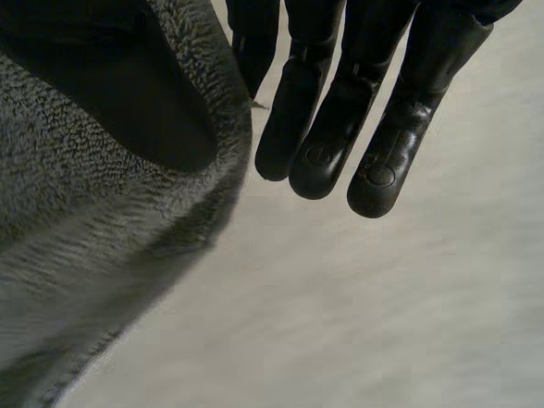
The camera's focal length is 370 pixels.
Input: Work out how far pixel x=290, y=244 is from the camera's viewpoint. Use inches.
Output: 23.4 in
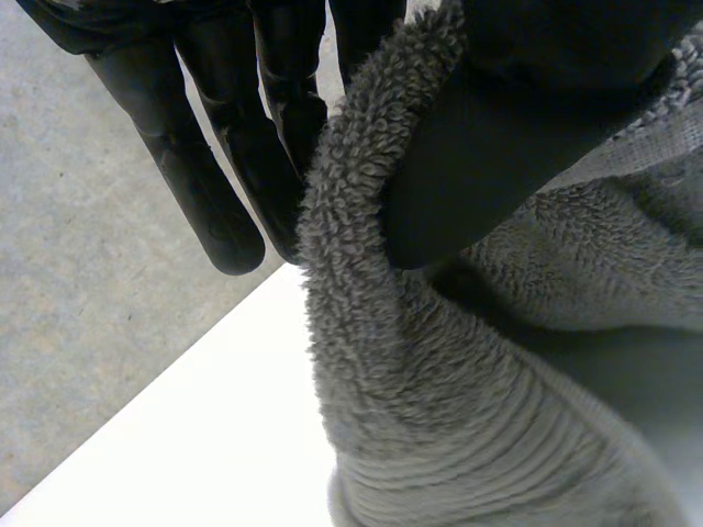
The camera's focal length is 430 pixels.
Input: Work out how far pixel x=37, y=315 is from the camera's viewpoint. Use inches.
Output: 23.8 in
